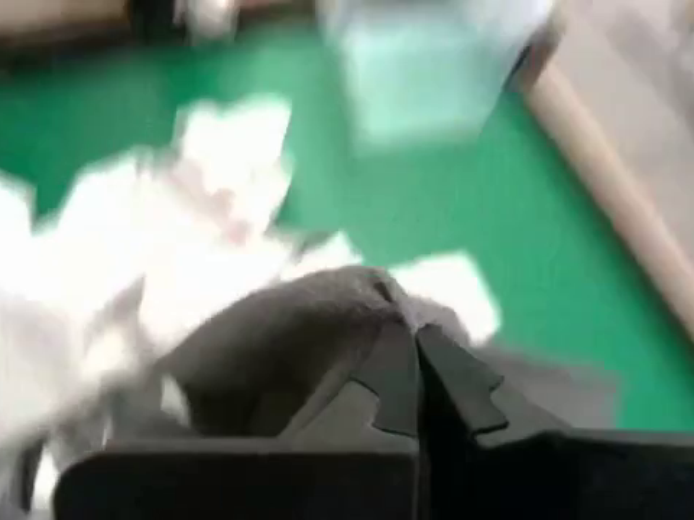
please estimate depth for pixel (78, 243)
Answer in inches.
13.9
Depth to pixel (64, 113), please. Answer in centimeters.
55.2
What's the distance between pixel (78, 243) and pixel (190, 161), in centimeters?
15.0
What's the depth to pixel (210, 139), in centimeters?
48.7
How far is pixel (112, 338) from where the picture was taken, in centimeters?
31.4
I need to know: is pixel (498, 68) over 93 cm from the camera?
No.
